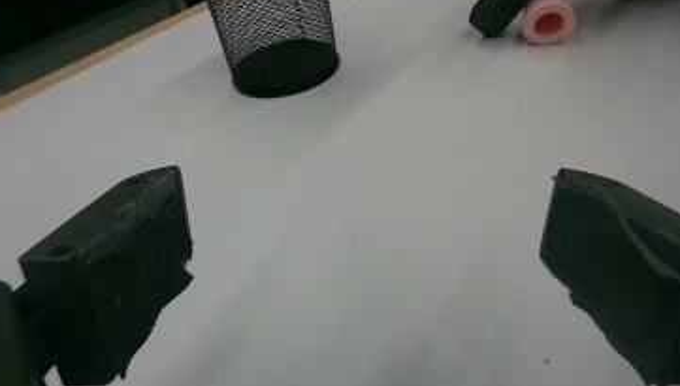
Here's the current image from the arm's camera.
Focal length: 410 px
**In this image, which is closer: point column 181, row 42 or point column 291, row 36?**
point column 291, row 36

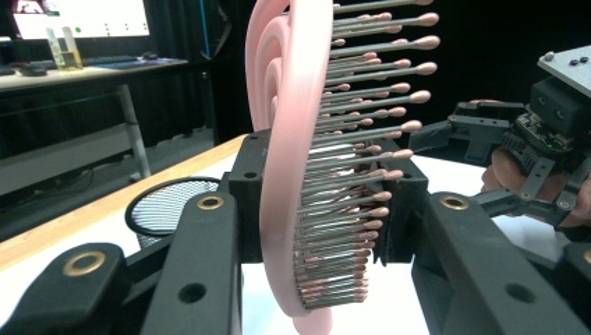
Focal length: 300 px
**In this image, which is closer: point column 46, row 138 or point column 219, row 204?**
point column 219, row 204

